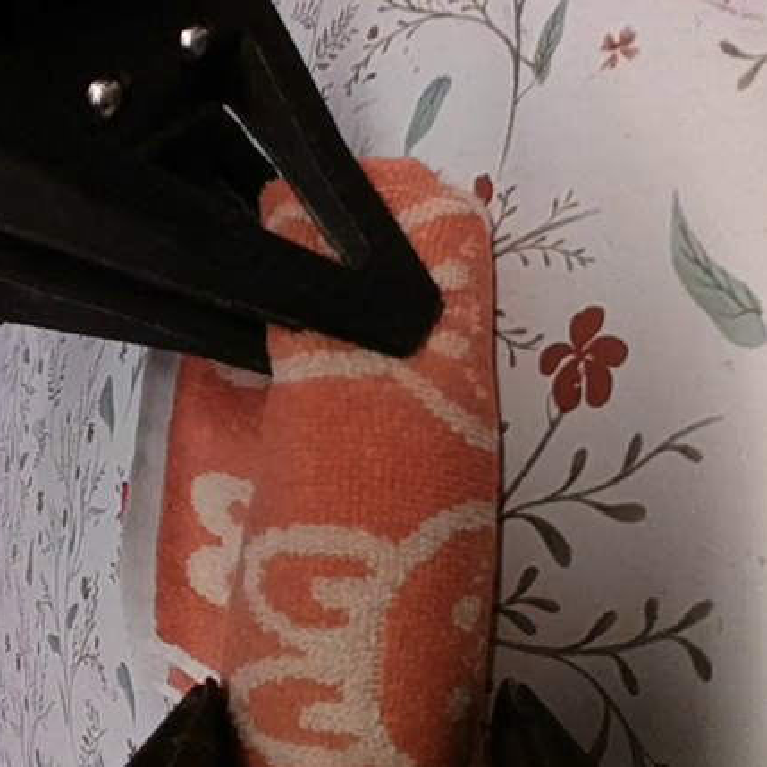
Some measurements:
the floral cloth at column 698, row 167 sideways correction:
right by 6.0 centimetres
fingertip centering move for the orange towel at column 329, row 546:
left by 0.4 centimetres and up by 3.2 centimetres
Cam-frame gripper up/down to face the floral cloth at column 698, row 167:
up
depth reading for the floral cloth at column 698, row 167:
9.2 centimetres
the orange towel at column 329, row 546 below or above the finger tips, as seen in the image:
above
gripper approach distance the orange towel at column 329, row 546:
0.6 centimetres
